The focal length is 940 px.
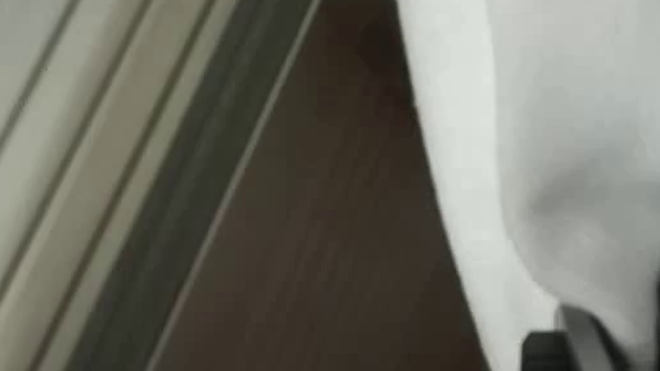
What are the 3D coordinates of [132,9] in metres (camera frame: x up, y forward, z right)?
(0.030, 0.171, -0.033)

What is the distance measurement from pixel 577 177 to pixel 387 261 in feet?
0.599

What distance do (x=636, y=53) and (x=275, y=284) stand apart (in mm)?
158

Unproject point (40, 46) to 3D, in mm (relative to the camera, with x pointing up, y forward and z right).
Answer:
(22, 160, -46)

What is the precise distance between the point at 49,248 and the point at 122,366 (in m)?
0.026

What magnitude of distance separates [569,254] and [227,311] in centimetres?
13.4

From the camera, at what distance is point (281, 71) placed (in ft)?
0.635

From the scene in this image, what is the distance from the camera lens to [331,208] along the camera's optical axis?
30.6 centimetres

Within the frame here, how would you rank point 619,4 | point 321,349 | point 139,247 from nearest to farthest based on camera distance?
point 619,4 → point 139,247 → point 321,349

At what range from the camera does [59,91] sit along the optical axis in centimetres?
16.3

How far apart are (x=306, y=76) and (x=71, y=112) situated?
0.124m

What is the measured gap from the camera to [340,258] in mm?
316

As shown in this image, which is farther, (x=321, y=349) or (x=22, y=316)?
(x=321, y=349)

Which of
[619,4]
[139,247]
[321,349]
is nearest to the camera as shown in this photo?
[619,4]

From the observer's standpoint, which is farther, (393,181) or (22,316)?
(393,181)

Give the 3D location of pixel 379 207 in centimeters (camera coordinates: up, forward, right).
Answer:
(-0.8, 32.9, 1.8)

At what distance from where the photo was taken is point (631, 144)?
0.158 metres

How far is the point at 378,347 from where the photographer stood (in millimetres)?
345

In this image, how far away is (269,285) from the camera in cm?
28.6

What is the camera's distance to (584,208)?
16.0 cm

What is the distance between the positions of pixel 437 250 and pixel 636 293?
0.213 m

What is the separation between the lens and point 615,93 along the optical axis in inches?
6.17

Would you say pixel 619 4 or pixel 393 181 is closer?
pixel 619 4
